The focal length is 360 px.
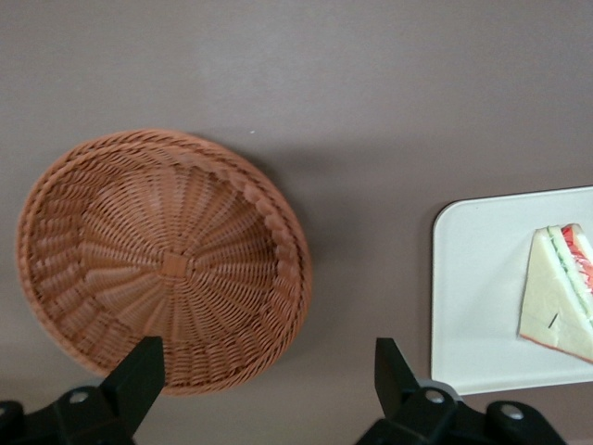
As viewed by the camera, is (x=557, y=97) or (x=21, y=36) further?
(x=557, y=97)

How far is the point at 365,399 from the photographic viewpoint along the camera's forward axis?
483mm

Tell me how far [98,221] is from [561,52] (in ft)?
1.65

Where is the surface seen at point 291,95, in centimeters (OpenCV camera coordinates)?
(-0.8, -13.3, 36.0)

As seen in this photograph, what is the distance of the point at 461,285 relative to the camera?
1.409 ft

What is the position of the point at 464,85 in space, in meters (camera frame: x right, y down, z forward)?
(0.167, -0.143, 0.361)

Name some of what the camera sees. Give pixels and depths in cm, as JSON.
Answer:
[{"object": "cream tray", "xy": [473, 278], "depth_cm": 42.7}, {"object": "reddish-brown woven basket", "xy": [166, 265], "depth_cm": 39.9}, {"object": "sandwich", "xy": [556, 297], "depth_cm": 38.5}]

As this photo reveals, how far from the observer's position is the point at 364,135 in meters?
0.37

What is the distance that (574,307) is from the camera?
1.201 feet

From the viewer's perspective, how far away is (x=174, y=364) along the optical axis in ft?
1.38

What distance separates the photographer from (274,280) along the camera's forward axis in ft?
1.34

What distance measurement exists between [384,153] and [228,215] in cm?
17.8

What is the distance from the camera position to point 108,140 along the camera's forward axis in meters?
0.32

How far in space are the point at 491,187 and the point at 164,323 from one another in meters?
0.41

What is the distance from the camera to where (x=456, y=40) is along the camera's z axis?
0.35m

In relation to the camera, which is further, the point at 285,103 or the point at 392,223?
the point at 392,223

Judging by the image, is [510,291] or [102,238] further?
[510,291]

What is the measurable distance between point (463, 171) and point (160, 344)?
0.35 m
